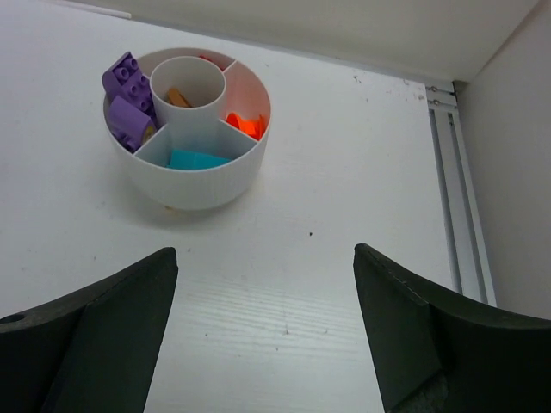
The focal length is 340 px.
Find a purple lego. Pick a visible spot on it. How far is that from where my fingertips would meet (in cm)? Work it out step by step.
Where the fingertips would meet: pixel (265, 253), depth ≈ 14.9 cm
Purple lego: pixel (133, 128), depth ≈ 26.4 cm
Ahead = object depth − fingertip depth = 26.4 − 14.9 = 11.5 cm
Right of the fingertips ≈ -10.7 cm
Down from the fingertips ≈ -8.2 cm
Total distance = √(ahead² + right² + down²) = √(11.5² + (-10.7)² + (-8.2)²) = 17.7 cm
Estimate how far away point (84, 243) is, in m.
0.325
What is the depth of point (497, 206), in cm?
43.2
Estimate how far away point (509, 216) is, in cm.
41.2
